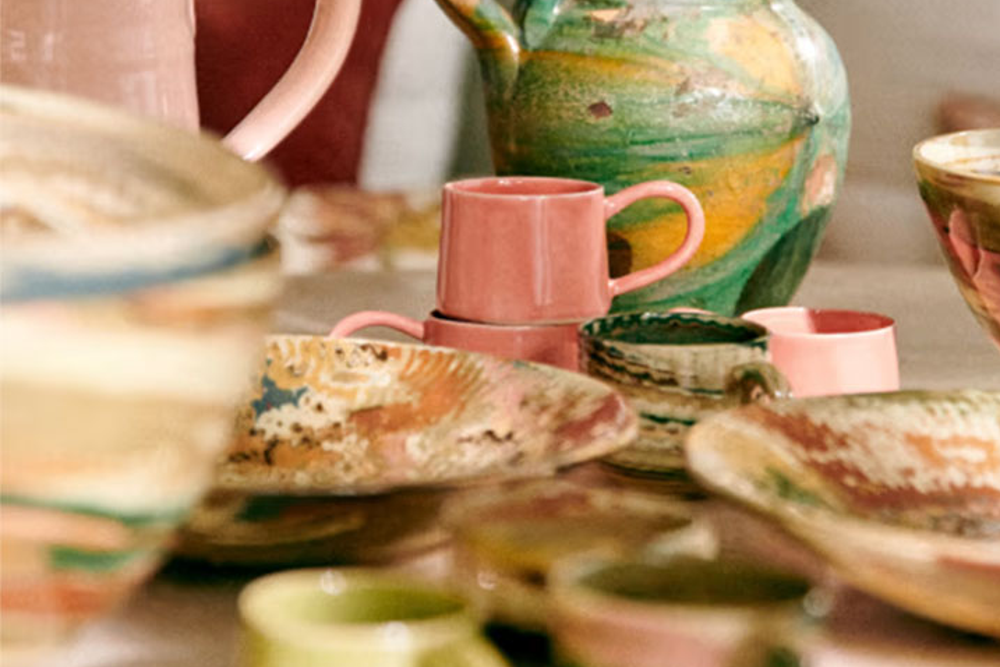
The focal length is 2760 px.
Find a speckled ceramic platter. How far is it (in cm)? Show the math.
Pixel: (410, 419)
Edge pixels: (236, 423), (633, 416)
Apparent size = sqrt((633 - 236)^2 + (423 - 416)^2) = 397 px
Actual size ≈ 17.9 cm
Distance = focal length * actual size / apparent size = 2760 * 17.9 / 397 = 124.4 cm
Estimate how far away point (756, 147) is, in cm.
158.5
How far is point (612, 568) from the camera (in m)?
1.010
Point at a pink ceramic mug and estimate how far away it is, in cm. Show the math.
Pixel: (544, 249)
Edge pixels: (440, 261), (702, 226)
Apparent size = sqrt((702 - 440)^2 + (261 - 226)^2) = 264 px
Actual size ≈ 13.6 cm
Distance = focal length * actual size / apparent size = 2760 * 13.6 / 264 = 142.2 cm
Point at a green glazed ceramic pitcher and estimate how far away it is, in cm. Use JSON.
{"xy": [660, 66], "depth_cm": 157.6}
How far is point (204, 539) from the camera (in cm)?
113.5
